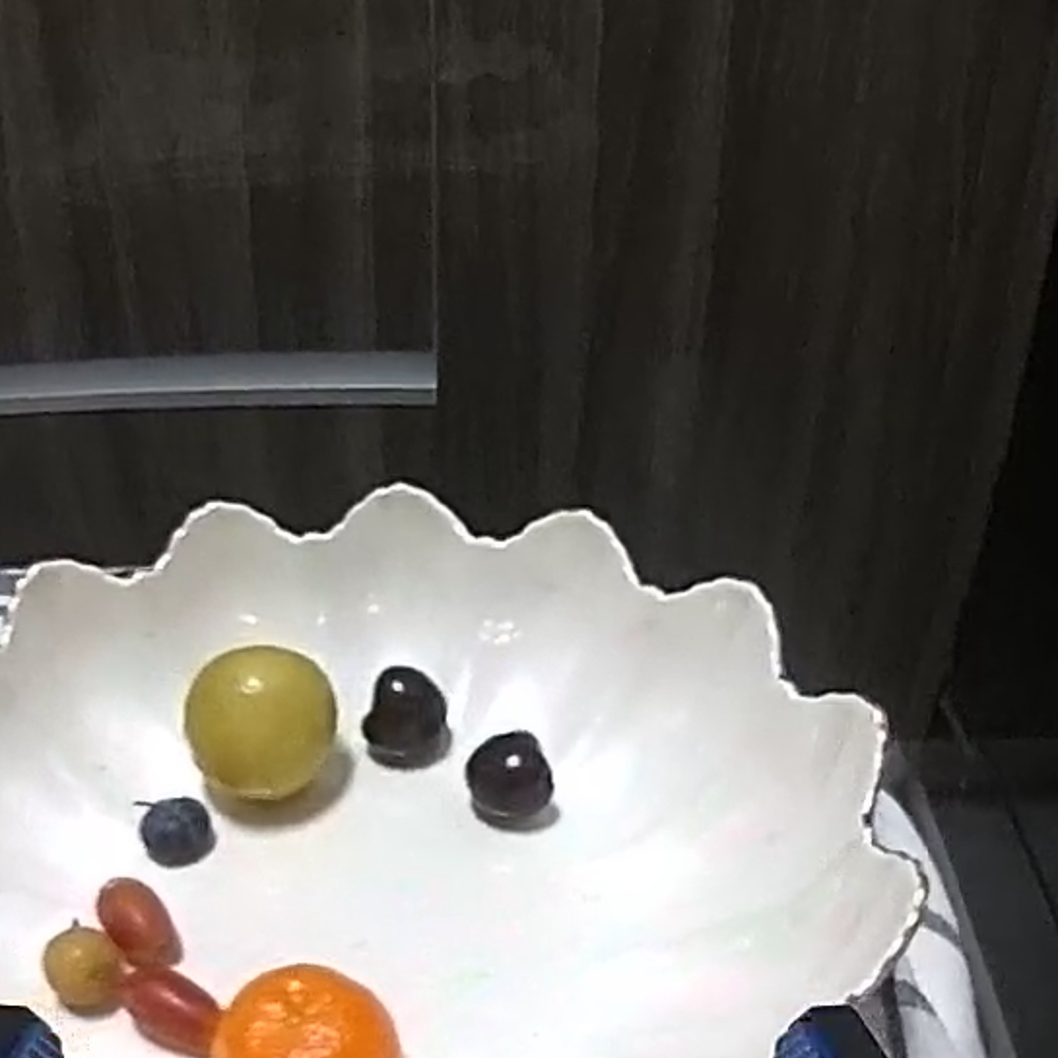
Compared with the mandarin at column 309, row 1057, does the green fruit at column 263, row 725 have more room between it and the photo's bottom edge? Yes.
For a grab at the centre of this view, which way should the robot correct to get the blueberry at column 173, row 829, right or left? Left.
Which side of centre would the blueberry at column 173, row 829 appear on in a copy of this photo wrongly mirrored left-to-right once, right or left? Right.
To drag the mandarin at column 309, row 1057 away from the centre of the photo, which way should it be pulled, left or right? Left.
